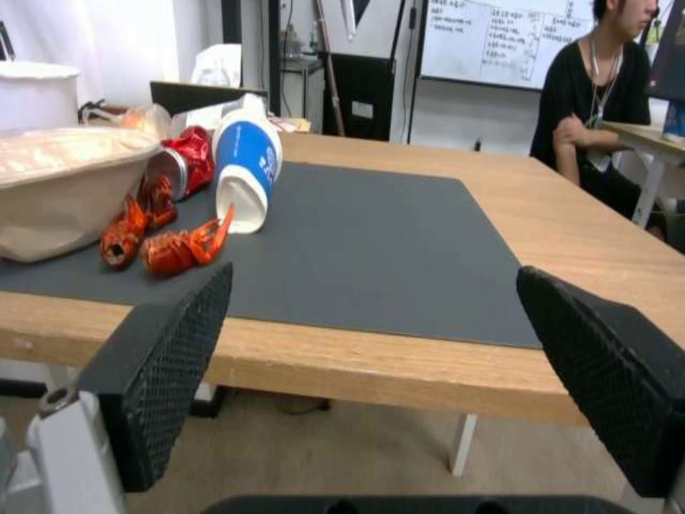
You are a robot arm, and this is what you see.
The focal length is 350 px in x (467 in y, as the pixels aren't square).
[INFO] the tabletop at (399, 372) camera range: 226 millimetres
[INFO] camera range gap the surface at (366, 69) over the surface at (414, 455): 1523 millimetres
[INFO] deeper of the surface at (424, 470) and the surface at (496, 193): The surface at (424, 470)
